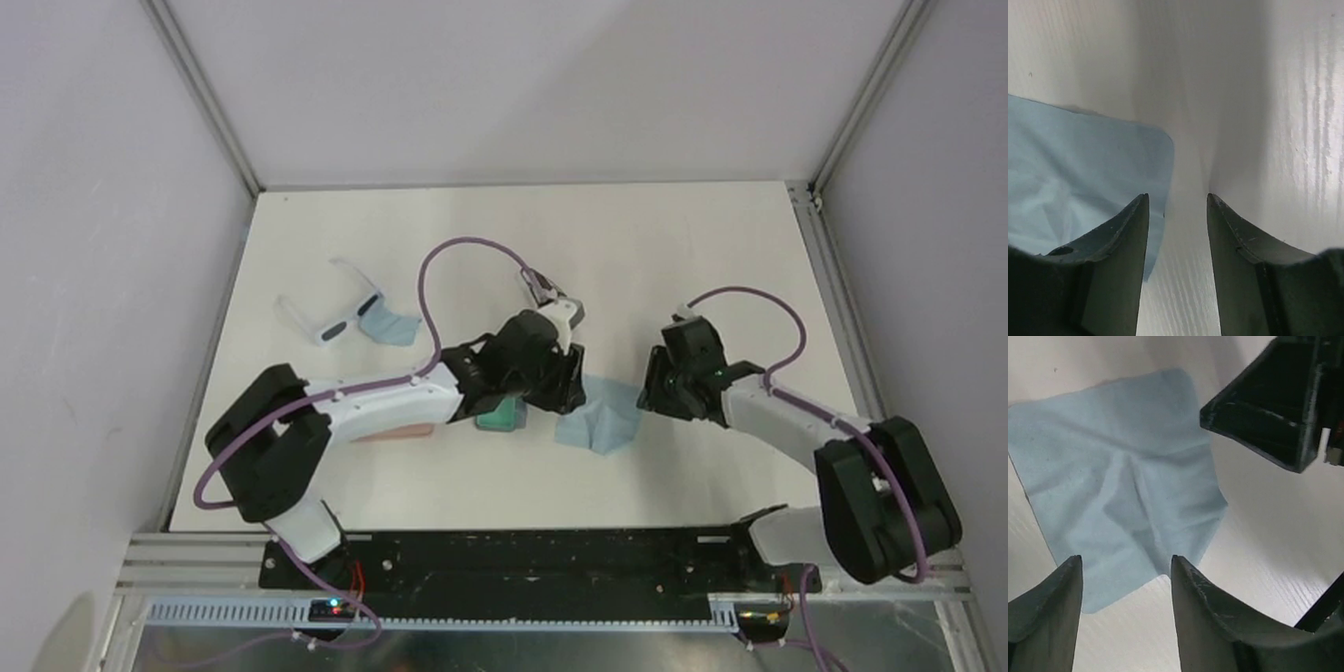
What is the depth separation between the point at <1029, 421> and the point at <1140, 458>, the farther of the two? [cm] 3.5
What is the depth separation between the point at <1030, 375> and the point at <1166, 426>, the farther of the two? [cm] 4.4
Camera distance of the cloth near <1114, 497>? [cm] 22.2
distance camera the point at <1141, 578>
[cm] 23.4
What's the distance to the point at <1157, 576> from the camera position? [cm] 23.9
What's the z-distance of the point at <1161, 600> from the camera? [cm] 24.2
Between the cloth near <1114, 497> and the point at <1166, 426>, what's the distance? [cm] 5.9
